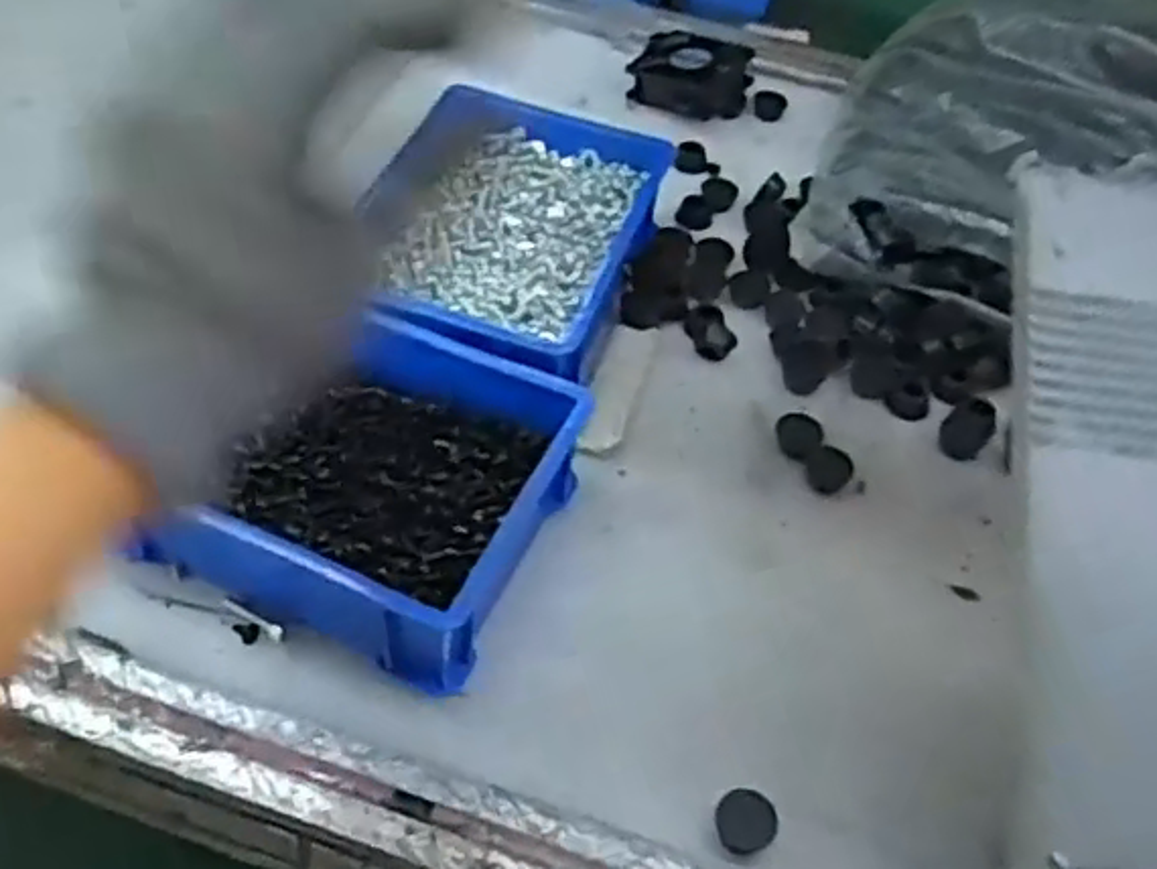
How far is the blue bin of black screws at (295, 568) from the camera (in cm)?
52.3
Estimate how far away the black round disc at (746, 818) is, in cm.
46.2
